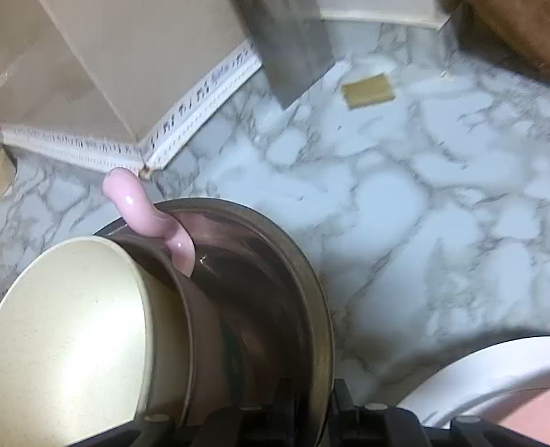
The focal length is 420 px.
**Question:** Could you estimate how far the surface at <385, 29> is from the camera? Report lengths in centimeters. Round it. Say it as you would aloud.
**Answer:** thirty-eight centimetres

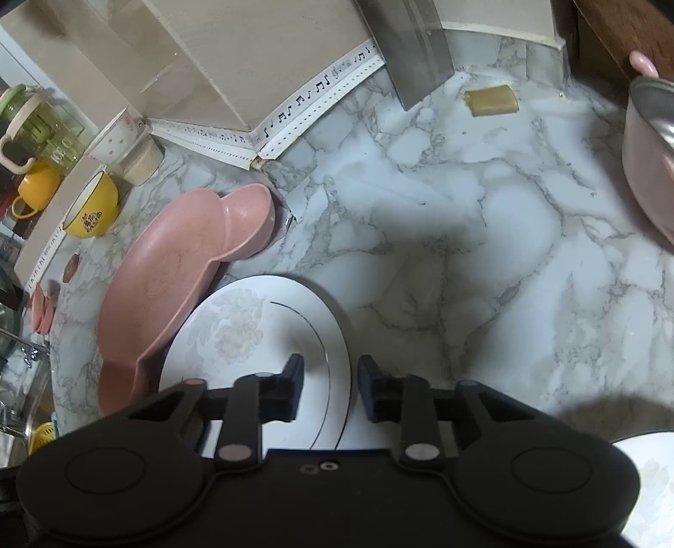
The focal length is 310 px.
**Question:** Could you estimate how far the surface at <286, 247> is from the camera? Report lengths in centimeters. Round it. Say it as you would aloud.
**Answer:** twenty-five centimetres

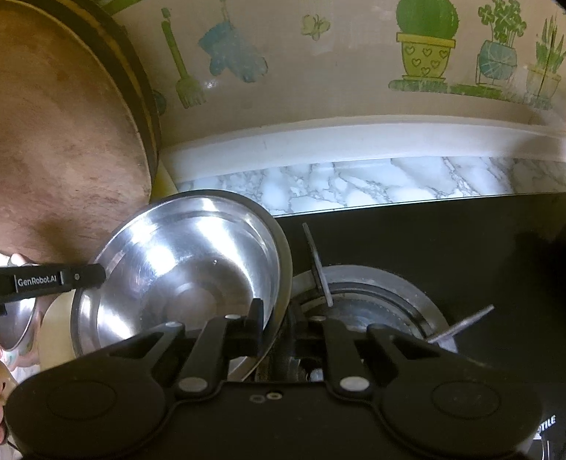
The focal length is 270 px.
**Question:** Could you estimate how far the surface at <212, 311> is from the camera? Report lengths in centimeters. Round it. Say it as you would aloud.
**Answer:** nineteen centimetres

